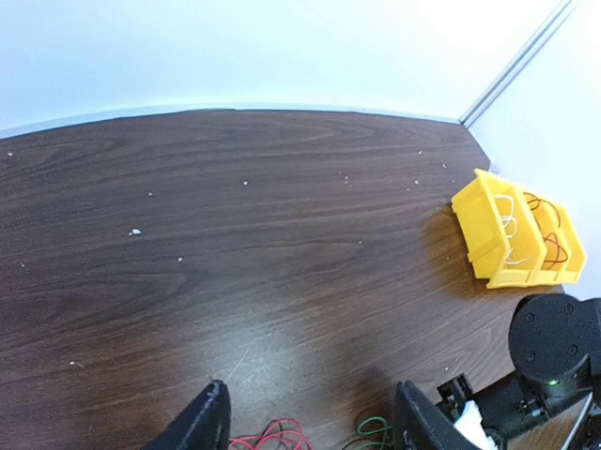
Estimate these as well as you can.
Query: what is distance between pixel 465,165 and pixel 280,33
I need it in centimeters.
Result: Estimated: 44.4 cm.
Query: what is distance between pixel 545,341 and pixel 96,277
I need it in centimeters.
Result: Estimated: 35.9 cm.
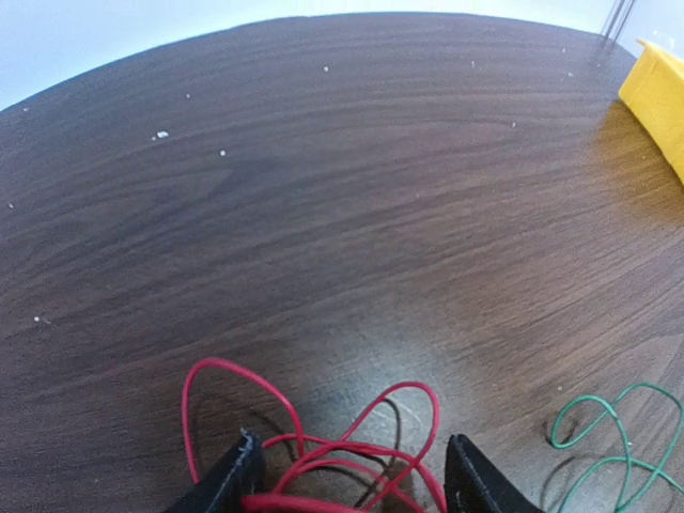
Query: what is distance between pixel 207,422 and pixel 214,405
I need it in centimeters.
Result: Estimated: 0.8 cm.
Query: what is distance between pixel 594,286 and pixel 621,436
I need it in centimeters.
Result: Estimated: 8.3 cm.
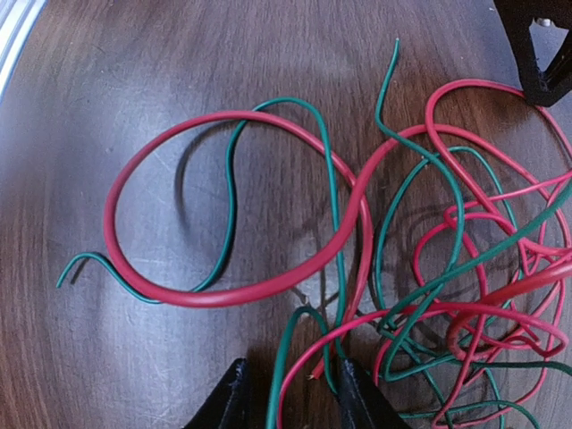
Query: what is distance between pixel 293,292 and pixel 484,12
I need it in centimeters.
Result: Estimated: 19.1 cm.
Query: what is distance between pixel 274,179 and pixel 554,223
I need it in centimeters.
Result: Estimated: 13.5 cm.
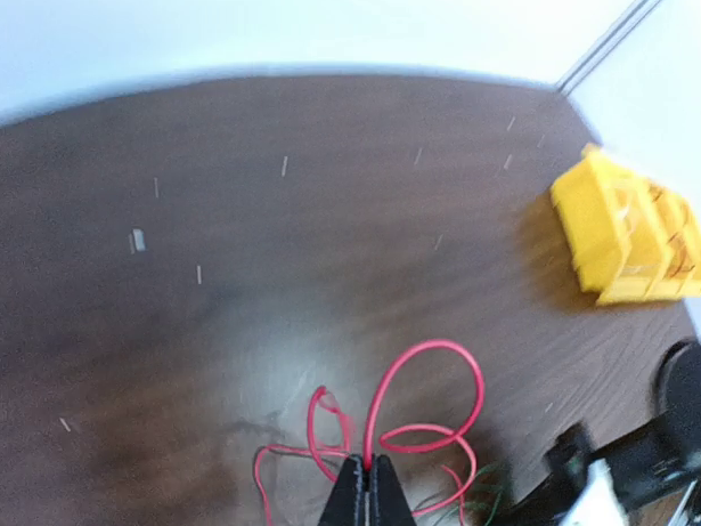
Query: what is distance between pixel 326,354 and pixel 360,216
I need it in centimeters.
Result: Estimated: 12.2 cm.
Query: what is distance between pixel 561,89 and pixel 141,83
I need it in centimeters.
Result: Estimated: 69.6 cm.
